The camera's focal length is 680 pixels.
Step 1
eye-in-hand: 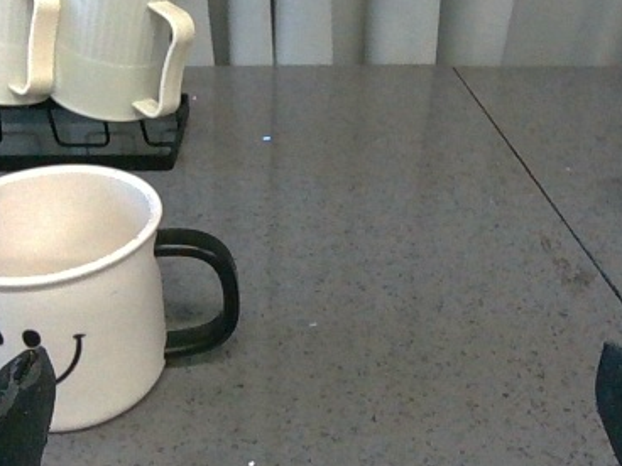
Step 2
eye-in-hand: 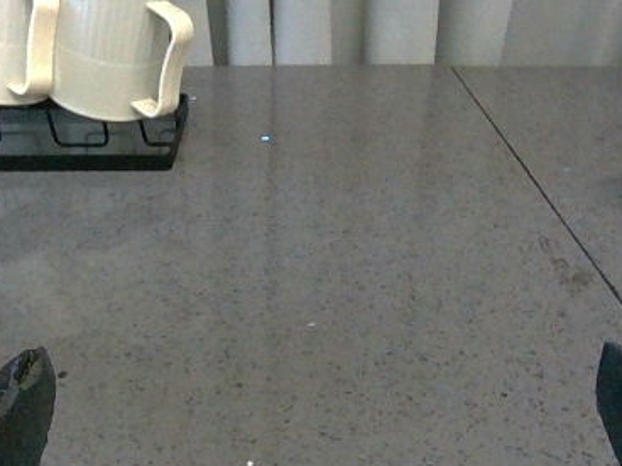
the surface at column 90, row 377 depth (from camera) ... 31.7 centimetres
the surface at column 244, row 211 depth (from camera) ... 45.7 centimetres
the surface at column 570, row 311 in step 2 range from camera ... 37.8 centimetres
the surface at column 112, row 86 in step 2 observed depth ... 44.0 centimetres
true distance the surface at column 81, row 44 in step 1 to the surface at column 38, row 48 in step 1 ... 3.0 centimetres
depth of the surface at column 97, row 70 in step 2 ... 43.0 centimetres
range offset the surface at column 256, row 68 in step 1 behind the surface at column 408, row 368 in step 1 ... 39.0 centimetres
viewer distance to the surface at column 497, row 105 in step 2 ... 64.3 centimetres
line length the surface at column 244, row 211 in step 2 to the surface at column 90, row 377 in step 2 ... 17.4 centimetres
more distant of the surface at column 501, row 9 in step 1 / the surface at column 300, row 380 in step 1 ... the surface at column 501, row 9 in step 1
